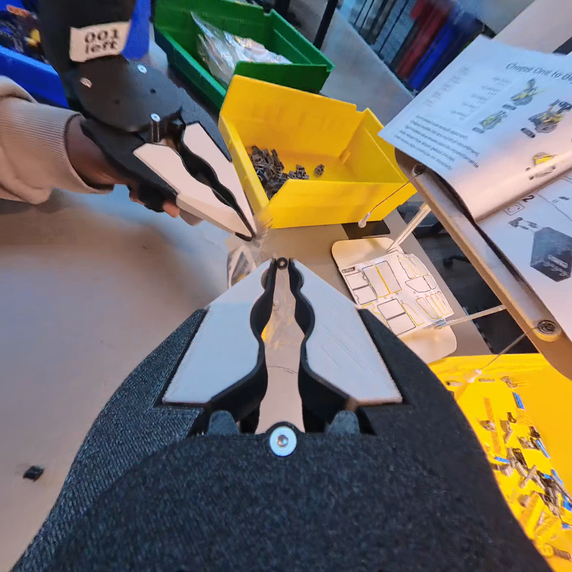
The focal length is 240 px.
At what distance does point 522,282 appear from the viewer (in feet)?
0.700

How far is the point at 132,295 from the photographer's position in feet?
0.828

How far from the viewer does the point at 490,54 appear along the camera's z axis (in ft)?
0.794

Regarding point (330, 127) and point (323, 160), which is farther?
point (323, 160)

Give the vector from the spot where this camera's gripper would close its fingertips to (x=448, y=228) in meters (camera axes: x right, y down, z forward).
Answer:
(0.181, -0.049, 0.114)

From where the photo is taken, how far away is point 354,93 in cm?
282.5

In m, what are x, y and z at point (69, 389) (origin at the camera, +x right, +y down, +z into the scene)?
(-0.180, 0.086, 0.200)

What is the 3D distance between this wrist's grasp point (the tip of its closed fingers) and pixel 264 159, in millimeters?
331

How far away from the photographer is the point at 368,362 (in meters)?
0.074

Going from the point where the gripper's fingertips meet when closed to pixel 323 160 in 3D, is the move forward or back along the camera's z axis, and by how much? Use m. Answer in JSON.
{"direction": "forward", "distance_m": 0.362}

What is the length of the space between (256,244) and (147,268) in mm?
142

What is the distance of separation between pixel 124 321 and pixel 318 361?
0.779 ft

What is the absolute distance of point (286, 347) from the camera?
0.941ft

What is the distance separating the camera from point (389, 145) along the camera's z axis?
44.5cm

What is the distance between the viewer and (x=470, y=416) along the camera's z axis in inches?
12.94

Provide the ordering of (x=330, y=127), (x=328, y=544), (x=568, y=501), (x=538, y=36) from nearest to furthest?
(x=328, y=544) → (x=538, y=36) → (x=568, y=501) → (x=330, y=127)

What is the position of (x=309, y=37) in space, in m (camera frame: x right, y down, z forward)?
(0.302, -3.259, 3.142)

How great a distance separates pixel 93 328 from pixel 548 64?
18.43 inches

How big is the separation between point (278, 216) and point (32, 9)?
0.506 m

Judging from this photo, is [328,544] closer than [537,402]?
Yes

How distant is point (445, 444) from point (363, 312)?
0.047 metres

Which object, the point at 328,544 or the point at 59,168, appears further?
the point at 59,168

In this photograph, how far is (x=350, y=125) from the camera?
48.6 cm

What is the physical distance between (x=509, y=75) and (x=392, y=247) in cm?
22.5

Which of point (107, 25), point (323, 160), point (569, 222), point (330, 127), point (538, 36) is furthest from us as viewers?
point (323, 160)

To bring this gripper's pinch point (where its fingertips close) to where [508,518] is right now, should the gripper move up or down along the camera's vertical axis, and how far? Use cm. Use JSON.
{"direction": "down", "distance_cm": 5.8}

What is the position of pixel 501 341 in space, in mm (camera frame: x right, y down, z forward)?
(1424, 365, 1583)
